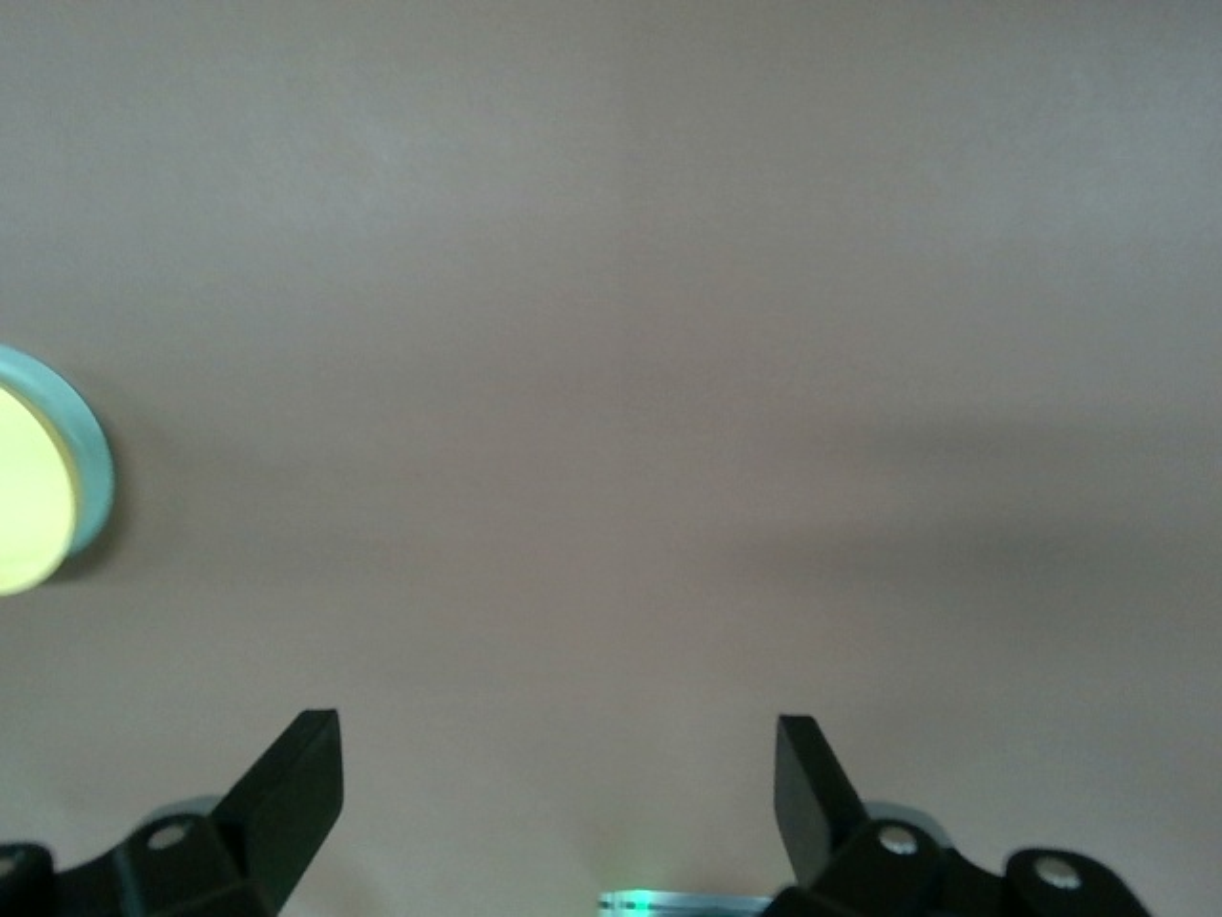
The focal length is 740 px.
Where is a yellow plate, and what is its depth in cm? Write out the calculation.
Location: (35, 467)
Edges: (38, 413), (38, 583)
Apparent size = 583 − 413 = 170 px
Real size ≈ 13.2 cm
Distance from the camera = focal length × real size / apparent size = 740 × 13.2 / 170 = 57.5 cm
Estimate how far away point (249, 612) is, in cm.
61.0
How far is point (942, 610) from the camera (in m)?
0.564
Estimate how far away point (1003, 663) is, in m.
0.570
